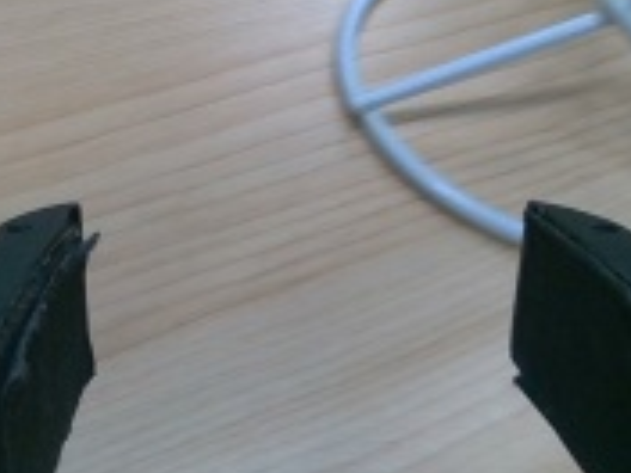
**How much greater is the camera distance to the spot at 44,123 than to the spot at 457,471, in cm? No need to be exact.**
The distance from the camera to the spot at 44,123 exceeds that to the spot at 457,471 by 4 centimetres.

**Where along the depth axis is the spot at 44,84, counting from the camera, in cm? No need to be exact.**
The picture puts the spot at 44,84 at a depth of 21 centimetres.

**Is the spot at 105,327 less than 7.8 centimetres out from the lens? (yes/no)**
no

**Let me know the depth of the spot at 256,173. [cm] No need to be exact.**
The spot at 256,173 lies at roughly 20 centimetres from the camera.

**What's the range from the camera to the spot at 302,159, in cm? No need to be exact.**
From where the picture was taken, the spot at 302,159 is about 21 centimetres away.

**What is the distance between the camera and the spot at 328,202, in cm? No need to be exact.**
The spot at 328,202 lies at roughly 20 centimetres from the camera.

